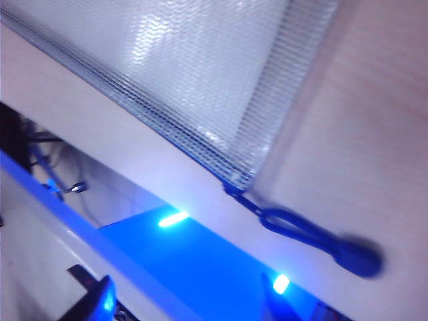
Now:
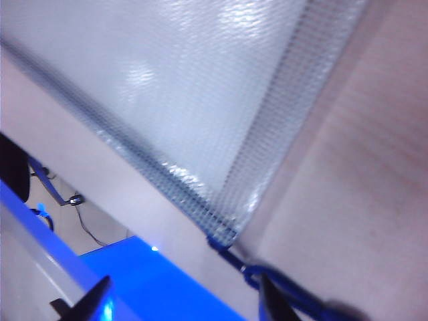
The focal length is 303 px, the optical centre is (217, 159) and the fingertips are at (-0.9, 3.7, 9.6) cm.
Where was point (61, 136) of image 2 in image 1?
[70, 102]
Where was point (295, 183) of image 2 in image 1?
[306, 124]
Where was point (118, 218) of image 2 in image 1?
[134, 179]
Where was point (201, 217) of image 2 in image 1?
[216, 164]
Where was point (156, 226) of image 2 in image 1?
[172, 181]
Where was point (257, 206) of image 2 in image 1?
[270, 149]
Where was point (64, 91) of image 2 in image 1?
[70, 57]
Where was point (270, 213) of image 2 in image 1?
[282, 158]
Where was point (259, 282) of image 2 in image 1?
[274, 223]
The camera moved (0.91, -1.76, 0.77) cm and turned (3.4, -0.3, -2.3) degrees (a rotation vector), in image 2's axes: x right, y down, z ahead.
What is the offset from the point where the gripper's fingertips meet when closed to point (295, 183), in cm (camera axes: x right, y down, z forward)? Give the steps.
Match in image 1: (306, 124)
Lens distortion: small
Corrected for the turn = (306, 124) rotated by (-3.4, 0.3, 2.3) degrees = (308, 146)
Disparity in y = 146 - 183 = -37 px
Pixels from centre = 146 - 159 = -13 px
Depth = (focal length * move down - pixels from centre * move ahead) / disparity = (303 * (-1.76) - (-13) * 0.77) / (-37) = (-533.28 - (-10.01)) / (-37) = -523.27 / (-37) = 14.1 cm
Right of the camera = (x - centre x) * depth / focal length = (295 - 217) * 14.1 / 303 = 3.6 cm
Down from the camera = (y - centre y) * depth / focal length = (183 - 159) * 14.1 / 303 = 1.1 cm
Offset = (right, down, depth) - fingertips = (3.6, 1.1, 14.1) - (-0.9, 3.7, 9.6) = (4.5, -2.6, 4.5) cm
Between the fingers? no
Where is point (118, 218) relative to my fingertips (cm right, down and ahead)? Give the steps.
Match in image 1: (134, 179)
Lens distortion: small
Corrected for the turn = (134, 179) rotated by (-3.4, 0.3, 2.3) degrees = (134, 194)
Disparity in y = 194 - 218 = -24 px
Pixels from centre = 194 - 159 = 35 px
Depth = (focal length * move down - pixels from centre * move ahead) / disparity = (303 * (-1.76) - 35 * 0.77) / (-24) = (-533.28 - 26.95) / (-24) = -560.23 / (-24) = 23.3 cm
Right of the camera = (x - centre x) * depth / focal length = (118 - 217) * 23.3 / 303 = -7.6 cm
Down from the camera = (y - centre y) * depth / focal length = (218 - 159) * 23.3 / 303 = 4.5 cm
Offset = (right, down, depth) - fingertips = (-7.6, 4.5, 23.3) - (-0.9, 3.7, 9.6) = (-6.7, 0.8, 13.7) cm
Between the fingers? no
